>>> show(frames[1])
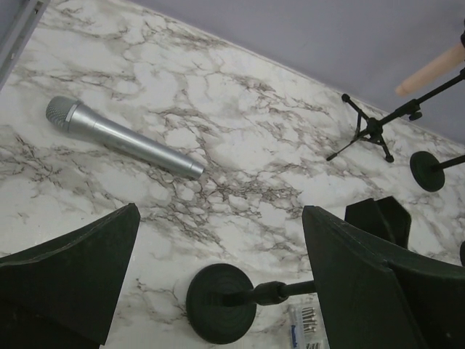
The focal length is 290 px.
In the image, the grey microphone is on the left.
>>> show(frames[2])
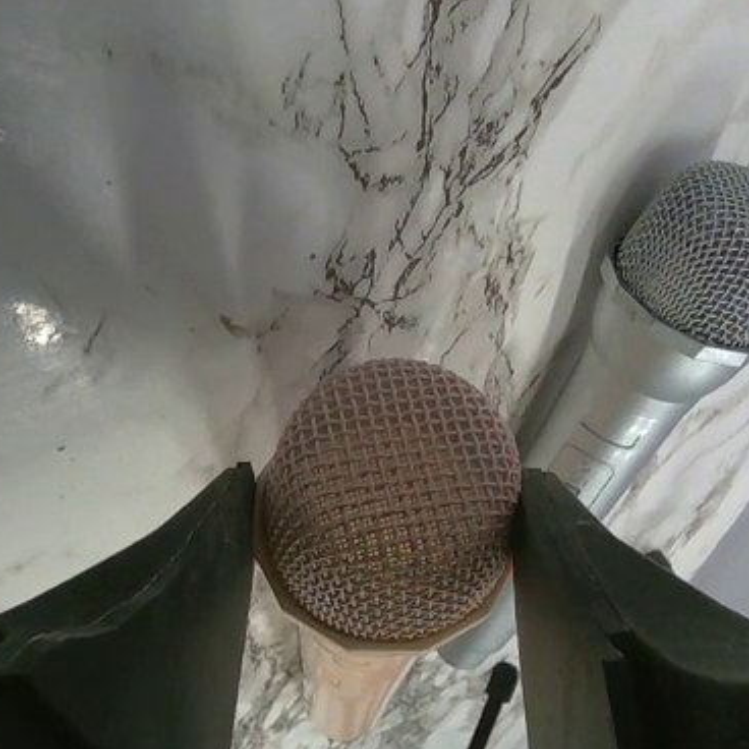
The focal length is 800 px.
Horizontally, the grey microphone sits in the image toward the right.
